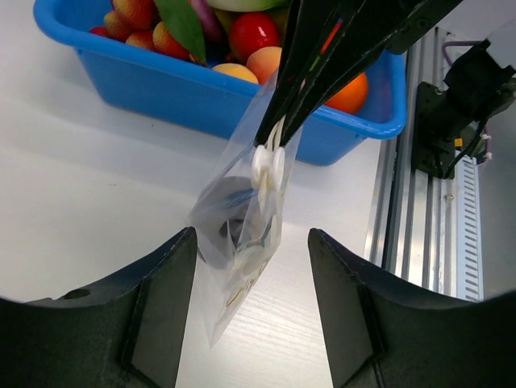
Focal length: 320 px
Q1. Tell me the sideways distance I'd have to cover to line up with the rail at 411,202. I need it in centimeters.
A1. 22.3 cm right

Q2. Measured only along the gripper's pointing direction, how far away from the fingertips is the rail at 411,202? I need it in centimeters.
A2. 20.9 cm

